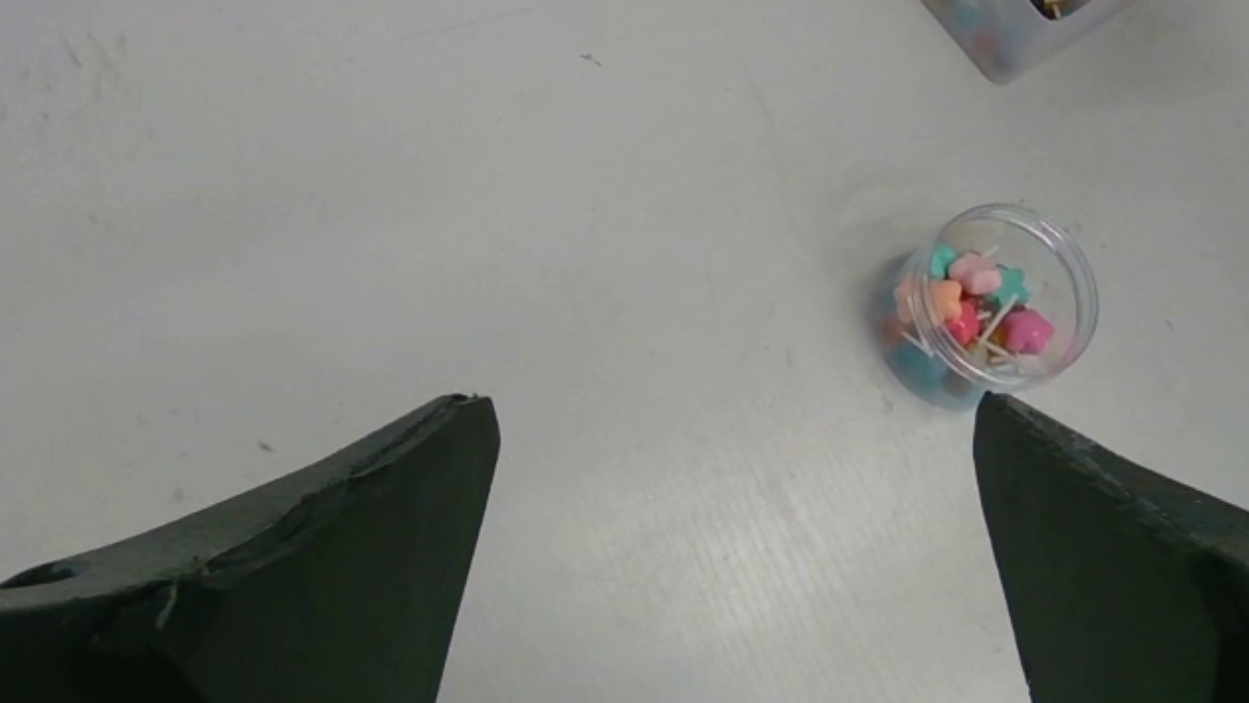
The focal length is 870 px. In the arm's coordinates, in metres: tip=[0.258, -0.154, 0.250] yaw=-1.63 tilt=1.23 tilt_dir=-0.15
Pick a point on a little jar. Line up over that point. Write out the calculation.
Little jar: at (987, 298)
Going straight down, the gripper lands at: (605, 536)
Gap right in the picture ≈ 0.168 m
Gap up in the picture ≈ 0.107 m
Picture right, in the arm's axes = (cos(yaw), sin(yaw)) = (cos(-1.63), sin(-1.63)) = (-0.059, -0.998)
Picture up, in the arm's axes = (-sin(yaw), cos(yaw)) = (0.998, -0.059)
Move = gap right × picture right + gap up × picture up = 0.168 × (-0.059, -0.998) + 0.107 × (0.998, -0.059) = (0.097, -0.174) m
New position = tip + move = (0.258, -0.154) + (0.097, -0.174) = (0.355, -0.328) m
Length of the move = √(0.097² + (-0.174)²) = 0.199 m
Lined up before the move (within 0.02 m)? 0.199 ≥ 0.02, so no
